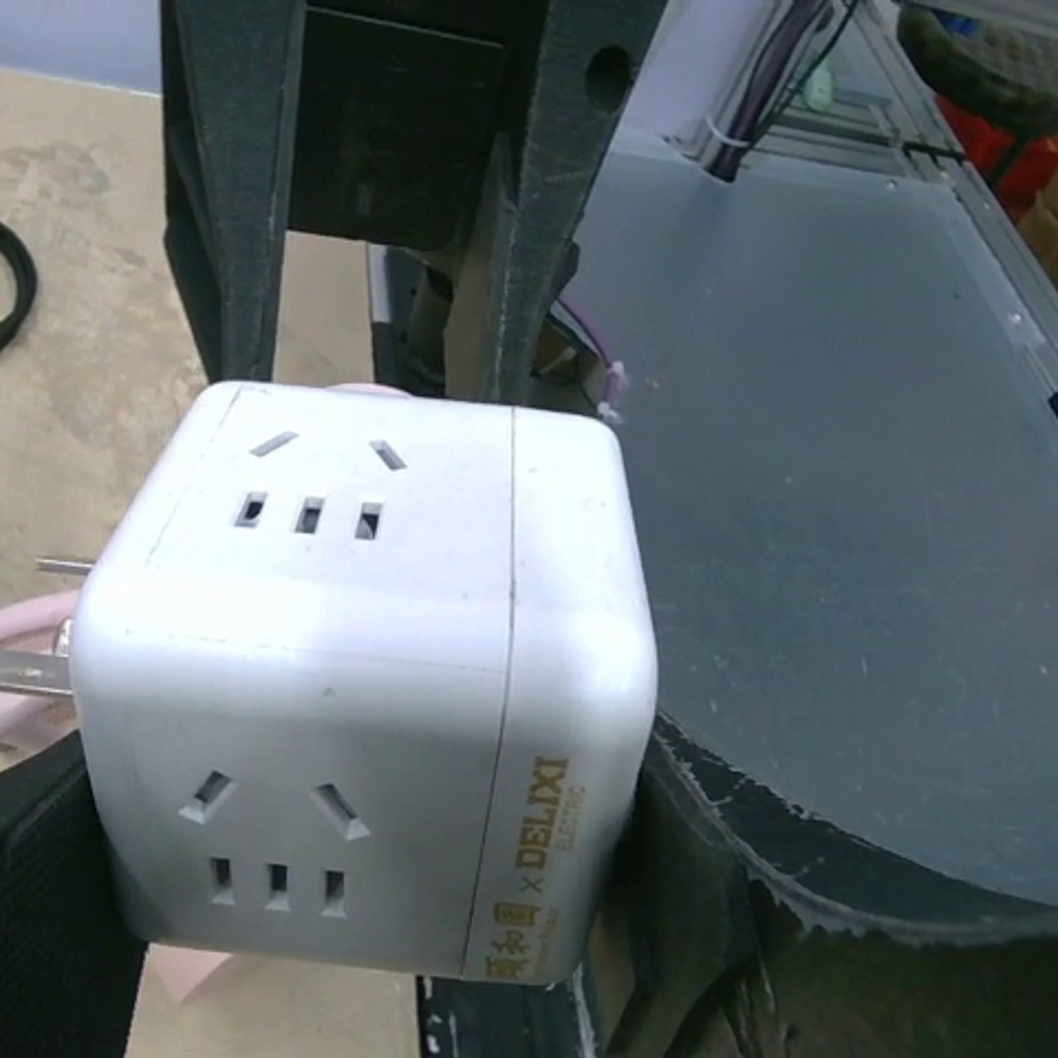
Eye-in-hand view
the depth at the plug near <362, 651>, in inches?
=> 3.5in
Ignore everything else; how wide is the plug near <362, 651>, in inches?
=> 2.2in
